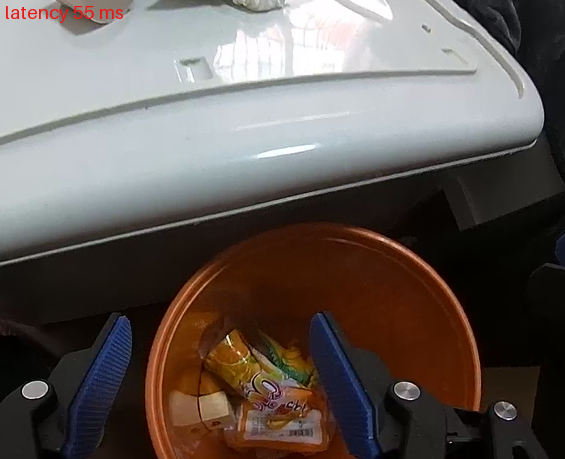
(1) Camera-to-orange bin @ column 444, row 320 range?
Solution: The depth is 26.4 centimetres.
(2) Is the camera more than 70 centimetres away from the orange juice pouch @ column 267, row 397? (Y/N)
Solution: N.
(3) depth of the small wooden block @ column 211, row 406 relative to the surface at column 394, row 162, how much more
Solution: Depth difference is 18.7 centimetres.
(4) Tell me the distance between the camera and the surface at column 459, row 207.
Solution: It's roughly 49.6 centimetres from the lens.
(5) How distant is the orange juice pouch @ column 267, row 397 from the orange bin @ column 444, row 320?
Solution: Roughly 21.9 centimetres.
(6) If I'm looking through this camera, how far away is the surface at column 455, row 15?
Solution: About 31.6 centimetres from the camera.
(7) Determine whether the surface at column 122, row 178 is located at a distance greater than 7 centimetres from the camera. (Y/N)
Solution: Y.
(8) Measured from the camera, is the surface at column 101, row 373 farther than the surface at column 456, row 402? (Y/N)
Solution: N.
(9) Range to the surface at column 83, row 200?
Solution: 15.0 centimetres, roughly.
